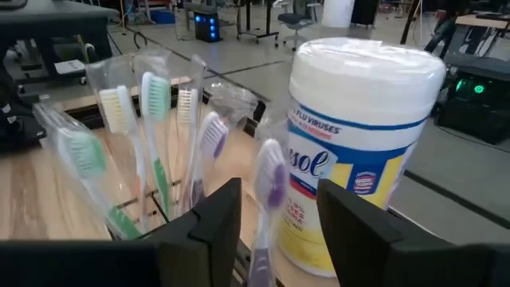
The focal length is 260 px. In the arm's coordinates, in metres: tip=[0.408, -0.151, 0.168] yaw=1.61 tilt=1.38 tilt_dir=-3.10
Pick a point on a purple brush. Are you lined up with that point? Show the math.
Purple brush: at (271, 179)
Going straight down, the gripper lands at: (273, 277)
Error right in the picture ≈ -0.004 m
Error up in the picture ≈ 0.005 m
Picture right, in the arm's axes = (cos(yaw), sin(yaw)) = (cos(1.61), sin(1.61)) = (-0.039, 0.999)
Picture up, in the arm's axes = (-sin(yaw), cos(yaw)) = (-0.999, -0.039)
Move = error right · picture right + error up · picture up = -0.004 · (-0.039, 0.999) + 0.005 · (-0.999, -0.039) = (-0.005, -0.004) m
Target = tip + move = (0.408, -0.151) + (-0.005, -0.004) = (0.403, -0.155) m
Length of the move = √((-0.005)² + (-0.004)²) = 0.006 m
Lined up (within 0.02 m)? 0.006 < 0.02, so yes
